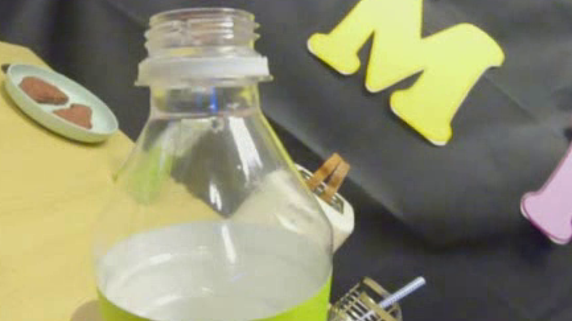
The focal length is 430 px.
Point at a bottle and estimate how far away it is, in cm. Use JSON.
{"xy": [215, 227], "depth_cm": 9.6}
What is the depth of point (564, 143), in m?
0.65
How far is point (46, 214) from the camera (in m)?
0.44
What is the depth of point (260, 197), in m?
0.10
